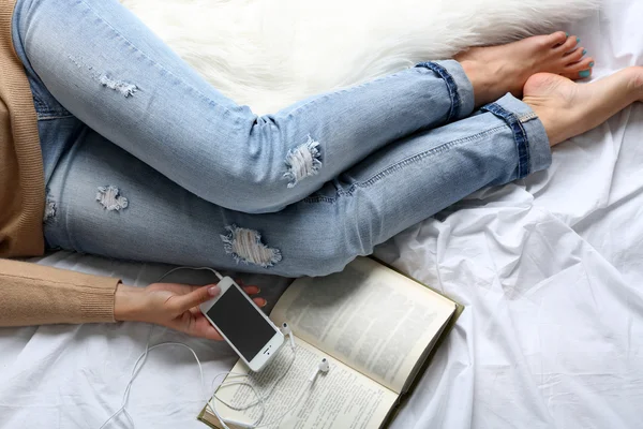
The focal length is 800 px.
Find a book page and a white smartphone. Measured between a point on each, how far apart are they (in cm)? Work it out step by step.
Book page: pixel (367, 320), depth ≈ 108.9 cm
White smartphone: pixel (243, 325), depth ≈ 108.8 cm
Difference in the image plane ≈ 16.9 cm
Depth difference = 108.9 − 108.8 = 0.1 cm
Distance = √(difference in the image plane² + depth difference²) = √(16.9² + 0.1²) = 16.9 cm
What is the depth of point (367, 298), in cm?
110.6
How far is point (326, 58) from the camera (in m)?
1.156
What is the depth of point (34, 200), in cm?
106.9
